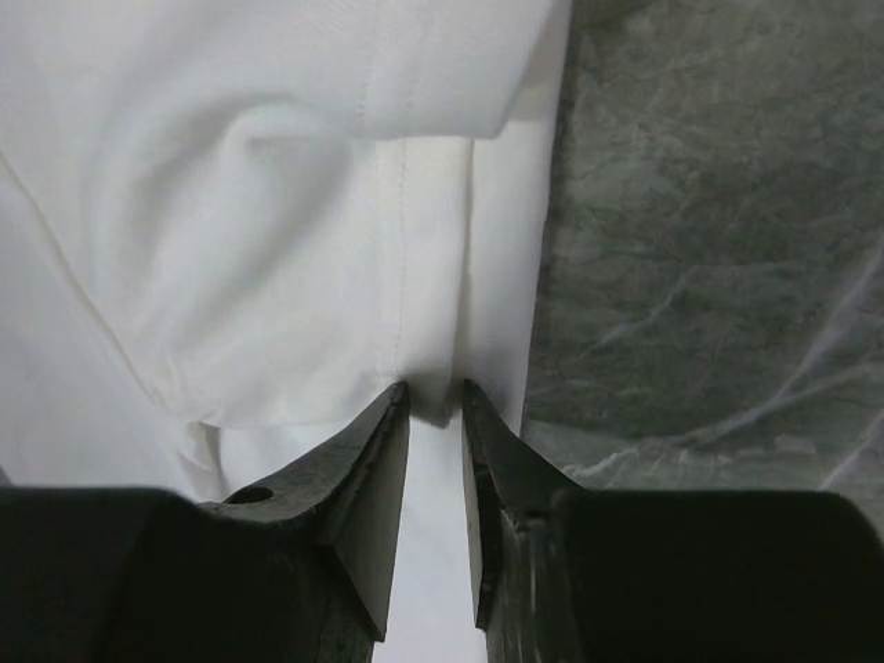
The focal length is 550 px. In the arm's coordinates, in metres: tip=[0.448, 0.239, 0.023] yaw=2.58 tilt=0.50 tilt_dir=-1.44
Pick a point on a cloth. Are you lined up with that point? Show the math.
Cloth: at (274, 203)
Where the gripper would land: (434, 395)
Gap right in the picture ≈ -0.041 m
Gap up in the picture ≈ 0.051 m
Picture right, in the arm's axes = (cos(yaw), sin(yaw)) = (cos(2.58), sin(2.58)) = (-0.846, 0.533)
Picture up, in the arm's axes = (-sin(yaw), cos(yaw)) = (-0.533, -0.846)
Move = gap right × picture right + gap up × picture up = -0.041 × (-0.846, 0.533) + 0.051 × (-0.533, -0.846) = (0.008, -0.065) m
Goal = tip + move = (0.448, 0.239) + (0.008, -0.065) = (0.456, 0.174) m
Length of the move = √(0.008² + (-0.065)²) = 0.065 m
Lined up (within 0.02 m)? 0.065 ≥ 0.02, so no
